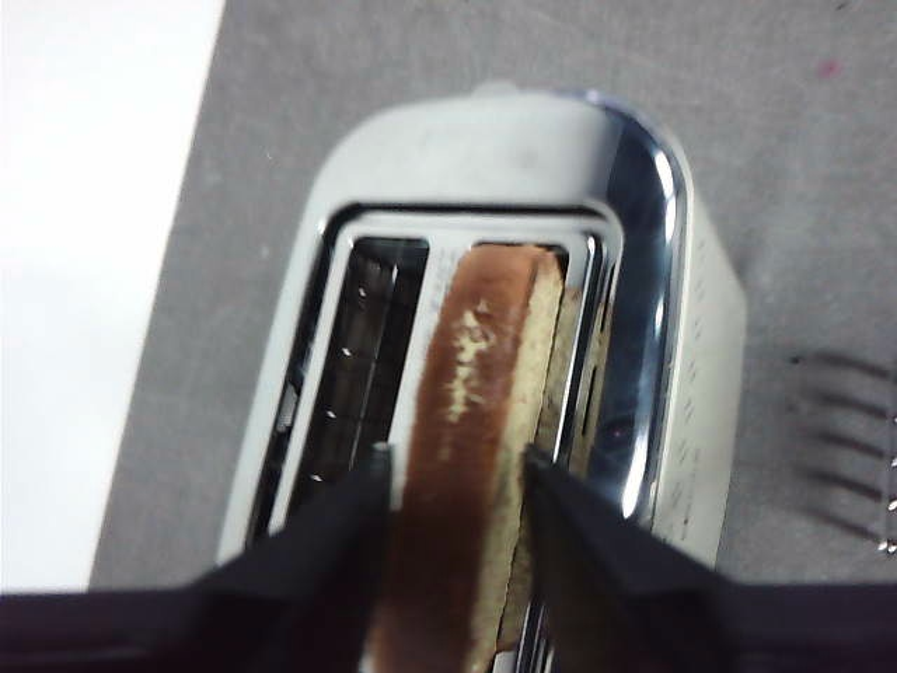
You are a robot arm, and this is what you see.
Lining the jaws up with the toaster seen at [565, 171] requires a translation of 4 centimetres to the right and 5 centimetres up.
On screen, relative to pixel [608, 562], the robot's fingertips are higher.
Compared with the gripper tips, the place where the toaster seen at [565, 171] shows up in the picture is higher.
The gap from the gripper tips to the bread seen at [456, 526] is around 2 centimetres.
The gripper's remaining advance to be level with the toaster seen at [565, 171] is 10 centimetres.
